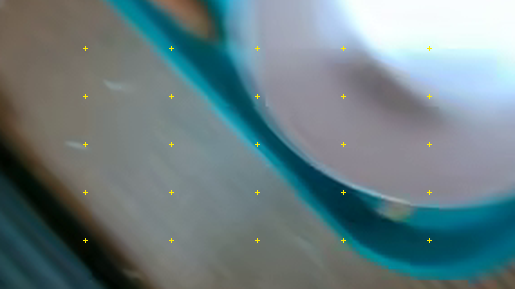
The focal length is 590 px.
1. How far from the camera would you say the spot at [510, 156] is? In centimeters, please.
17.4 cm
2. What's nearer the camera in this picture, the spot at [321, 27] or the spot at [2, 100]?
the spot at [321, 27]
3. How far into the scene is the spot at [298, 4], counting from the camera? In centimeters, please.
20.9 cm
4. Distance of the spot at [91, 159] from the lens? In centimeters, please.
29.7 cm
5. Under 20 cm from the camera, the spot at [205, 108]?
no
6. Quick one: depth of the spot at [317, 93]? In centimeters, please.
20.9 cm
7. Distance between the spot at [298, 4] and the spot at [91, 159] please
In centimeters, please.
14.2 cm
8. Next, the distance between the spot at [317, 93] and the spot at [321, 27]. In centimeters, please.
2.6 cm
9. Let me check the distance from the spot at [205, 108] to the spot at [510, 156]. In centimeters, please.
13.6 cm
